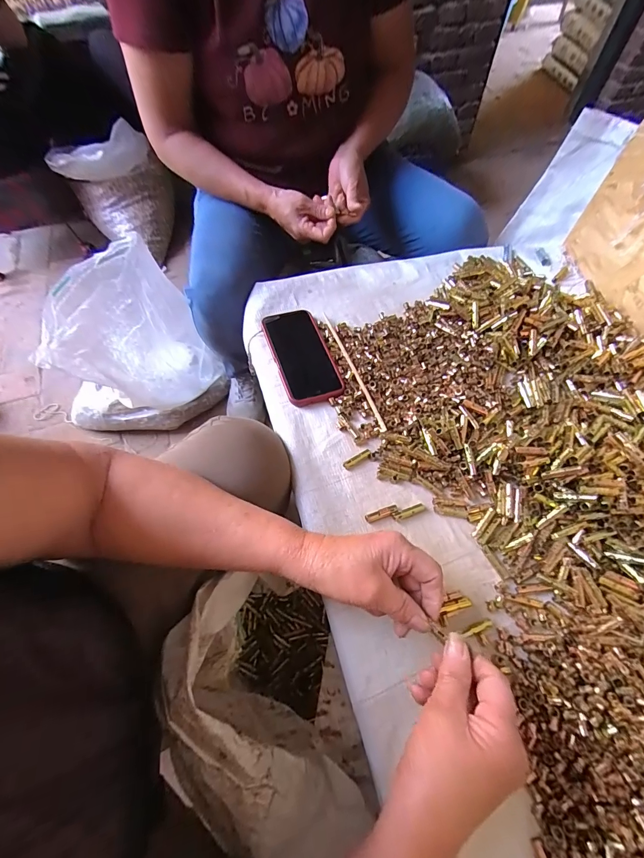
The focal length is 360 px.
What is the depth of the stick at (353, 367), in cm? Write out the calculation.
Opposite edges: (324, 315), (385, 432)
True span across the line of sight ≈ 18.8 cm
Apparent span = sqrt((385 - 324)^2 + (432 - 315)^2) = 132 px
Distance from the camera = focal length * true span / apparent span = 360 * 18.8 / 132 = 51.3 cm
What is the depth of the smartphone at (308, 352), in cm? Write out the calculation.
Opposite edges: (286, 313), (320, 403)
True span across the line of sight ≈ 14.2 cm
Apparent span = sqrt((320 - 286)^2 + (403 - 313)^2) = 96 px
Distance from the camera = focal length * true span / apparent span = 360 * 14.2 / 96 = 53.2 cm
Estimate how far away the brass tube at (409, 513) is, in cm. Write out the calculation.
Opposite edges: (393, 518), (426, 506)
True span across the line of sight ≈ 4.1 cm
Apparent span = sqrt((426 - 393)^2 + (518 - 506)^2) = 35 px
Distance from the camera = focal length * true span / apparent span = 360 * 4.1 / 35 = 42.2 cm
